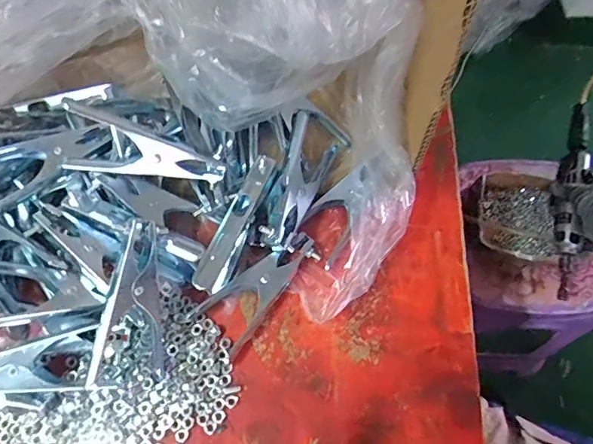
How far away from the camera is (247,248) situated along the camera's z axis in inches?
17.97

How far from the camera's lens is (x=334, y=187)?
1.544ft

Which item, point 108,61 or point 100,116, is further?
point 108,61

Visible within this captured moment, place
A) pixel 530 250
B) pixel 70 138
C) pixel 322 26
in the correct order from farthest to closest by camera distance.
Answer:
1. pixel 530 250
2. pixel 70 138
3. pixel 322 26

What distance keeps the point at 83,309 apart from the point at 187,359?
0.101m

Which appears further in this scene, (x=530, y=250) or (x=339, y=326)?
(x=530, y=250)

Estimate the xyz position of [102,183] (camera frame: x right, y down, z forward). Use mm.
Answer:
(-172, -34, 424)

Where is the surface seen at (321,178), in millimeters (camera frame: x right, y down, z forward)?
(26, -45, 478)

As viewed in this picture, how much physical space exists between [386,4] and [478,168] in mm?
616

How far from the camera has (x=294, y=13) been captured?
357mm

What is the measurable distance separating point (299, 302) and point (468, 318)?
163 mm

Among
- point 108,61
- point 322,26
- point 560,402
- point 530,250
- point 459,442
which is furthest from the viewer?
point 560,402

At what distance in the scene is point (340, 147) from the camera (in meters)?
0.495

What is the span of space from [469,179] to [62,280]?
0.708 metres

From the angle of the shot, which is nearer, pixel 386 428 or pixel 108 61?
pixel 386 428

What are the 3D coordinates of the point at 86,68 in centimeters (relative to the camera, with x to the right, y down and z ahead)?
(-23.6, -17.3, 53.6)

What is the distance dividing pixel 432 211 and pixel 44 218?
36.7cm

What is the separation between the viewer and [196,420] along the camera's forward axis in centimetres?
40.4

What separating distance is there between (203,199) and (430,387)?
0.893ft

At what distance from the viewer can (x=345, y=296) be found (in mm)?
418

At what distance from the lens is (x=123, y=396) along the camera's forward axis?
1.330ft

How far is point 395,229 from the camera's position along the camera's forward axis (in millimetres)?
430

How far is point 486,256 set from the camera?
0.791 m
